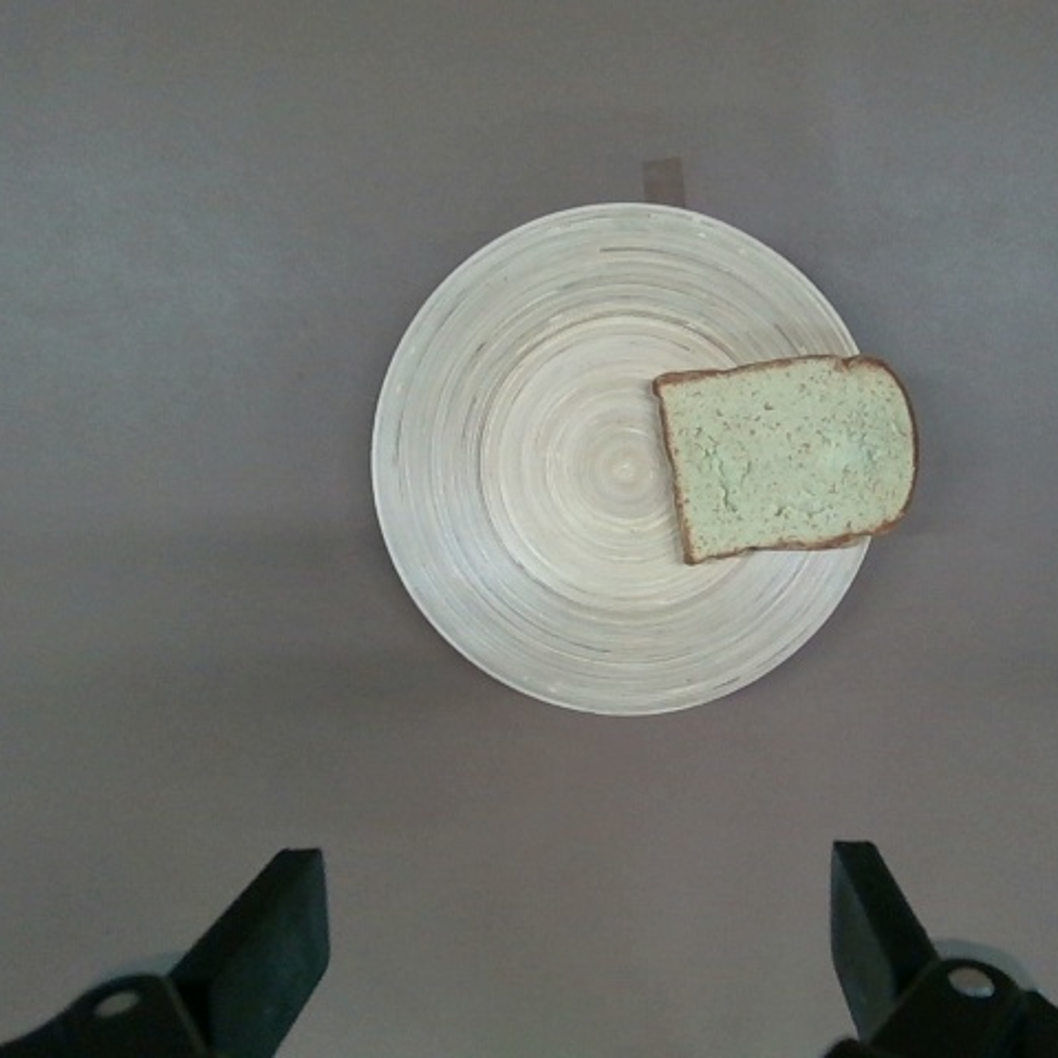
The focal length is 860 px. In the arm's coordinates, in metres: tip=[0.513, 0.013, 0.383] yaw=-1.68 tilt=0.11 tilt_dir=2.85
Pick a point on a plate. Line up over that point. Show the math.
Plate: pixel (521, 468)
Going straight down, the gripper lands at: (633, 517)
Error right in the picture ≈ -0.069 m
Error up in the picture ≈ 0.032 m
Picture right, in the arm's axes = (cos(yaw), sin(yaw)) = (cos(-1.68), sin(-1.68)) = (-0.109, -0.994)
Picture up, in the arm's axes = (-sin(yaw), cos(yaw)) = (0.994, -0.109)
Move = error right × picture right + error up × picture up = -0.069 × (-0.109, -0.994) + 0.032 × (0.994, -0.109) = (0.039, 0.065) m
Goal = tip + move = (0.513, 0.013) + (0.039, 0.065) = (0.552, 0.078) m
Length of the move = √(0.039² + 0.065²) = 0.076 m
Lined up already (within 0.02 m)? 0.076 ≥ 0.02, so no
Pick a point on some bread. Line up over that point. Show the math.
Bread: pixel (794, 452)
Going straight down, the gripper lands at: (633, 517)
Error right in the picture ≈ 0.095 m
Error up in the picture ≈ 0.043 m
Picture right, in the arm's axes = (cos(yaw), sin(yaw)) = (cos(-1.68), sin(-1.68)) = (-0.109, -0.994)
Picture up, in the arm's axes = (-sin(yaw), cos(yaw)) = (0.994, -0.109)
Move = error right × picture right + error up × picture up = 0.095 × (-0.109, -0.994) + 0.043 × (0.994, -0.109) = (0.032, -0.099) m
Goal = tip + move = (0.513, 0.013) + (0.032, -0.099) = (0.545, -0.086) m
Length of the move = √(0.032² + (-0.099)²) = 0.104 m
Lined up already (within 0.02 m)? 0.104 ≥ 0.02, so no
